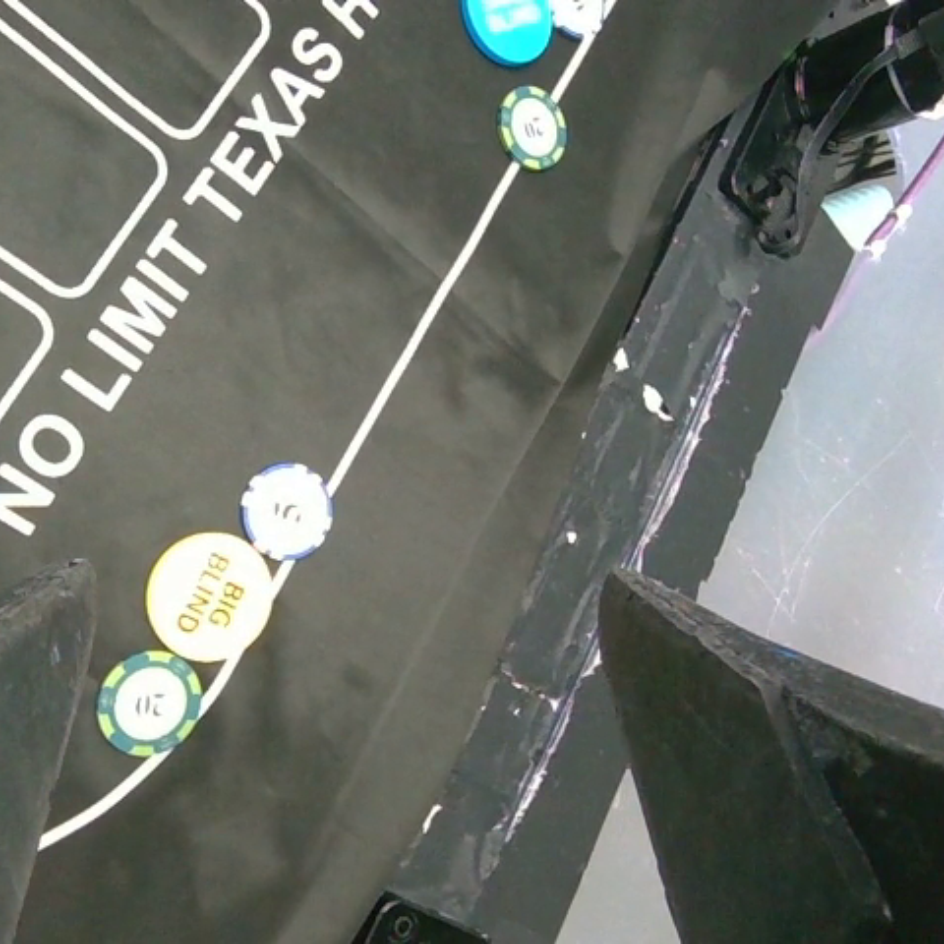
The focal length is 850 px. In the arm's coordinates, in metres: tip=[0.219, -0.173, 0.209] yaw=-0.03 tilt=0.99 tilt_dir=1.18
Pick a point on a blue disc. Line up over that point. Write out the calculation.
Blue disc: pixel (520, 44)
Going straight down, the gripper lands at: (102, 536)
Gap right in the picture ≈ 0.189 m
Gap up in the picture ≈ 0.232 m
Picture right, in the arm's axes = (cos(yaw), sin(yaw)) = (cos(-0.03), sin(-0.03)) = (1.000, -0.030)
Picture up, in the arm's axes = (-sin(yaw), cos(yaw)) = (0.030, 1.000)
Move = gap right · picture right + gap up · picture up = 0.189 · (1.000, -0.030) + 0.232 · (0.030, 1.000) = (0.196, 0.226) m
Goal = tip + move = (0.219, -0.173) + (0.196, 0.226) = (0.415, 0.053) m
Length of the move = √(0.196² + 0.226²) = 0.299 m
Lined up before moving (within 0.02 m)? 0.299 ≥ 0.02, so no
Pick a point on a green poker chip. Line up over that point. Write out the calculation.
Green poker chip: pixel (148, 707)
Going straight down, the gripper lands at: (102, 536)
Gap right in the picture ≈ 0.017 m
Gap up in the picture ≈ -0.066 m
Picture right, in the arm's axes = (cos(yaw), sin(yaw)) = (cos(-0.03), sin(-0.03)) = (1.000, -0.030)
Picture up, in the arm's axes = (-sin(yaw), cos(yaw)) = (0.030, 1.000)
Move = gap right · picture right + gap up · picture up = 0.017 · (1.000, -0.030) + (-0.066) · (0.030, 1.000) = (0.015, -0.067) m
Goal = tip + move = (0.219, -0.173) + (0.015, -0.067) = (0.234, -0.240) m
Length of the move = √(0.015² + (-0.067)²) = 0.069 m
Lined up before moving (within 0.02 m)? 0.069 ≥ 0.02, so no
